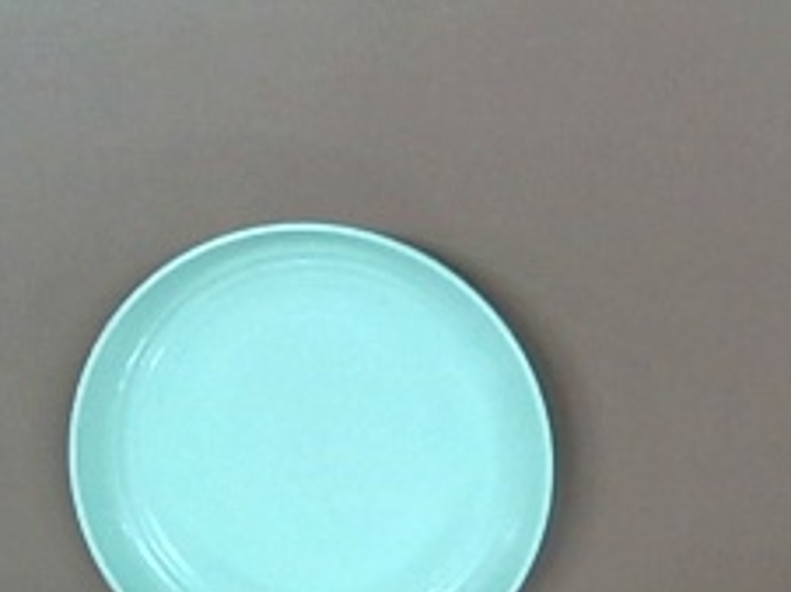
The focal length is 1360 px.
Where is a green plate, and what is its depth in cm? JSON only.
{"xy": [316, 460], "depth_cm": 57.5}
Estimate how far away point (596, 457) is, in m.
0.575
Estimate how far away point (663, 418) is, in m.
0.571
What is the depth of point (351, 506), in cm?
57.7
